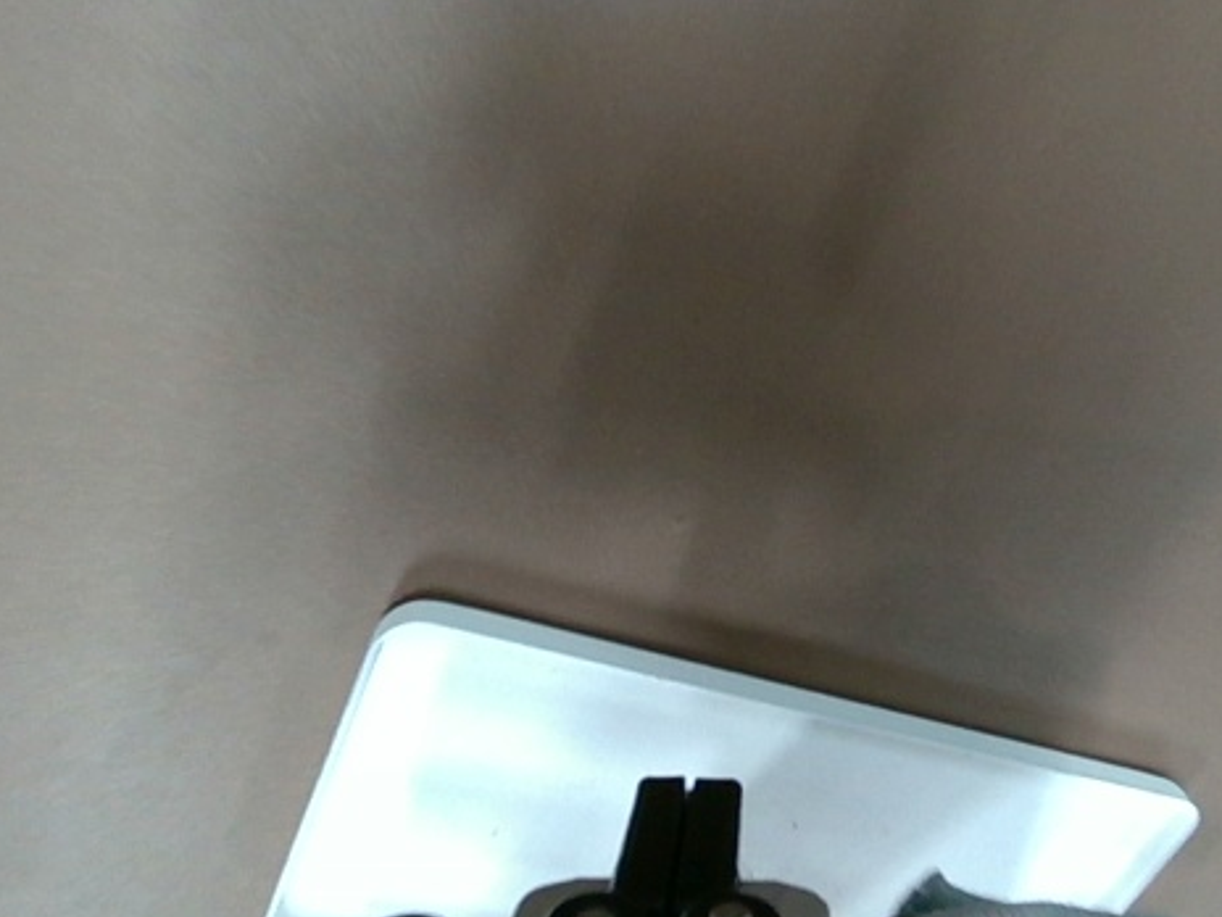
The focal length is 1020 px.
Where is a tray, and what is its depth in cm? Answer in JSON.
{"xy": [533, 733], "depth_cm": 24.1}
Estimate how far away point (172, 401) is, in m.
0.190
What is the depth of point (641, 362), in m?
0.205
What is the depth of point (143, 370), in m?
0.186
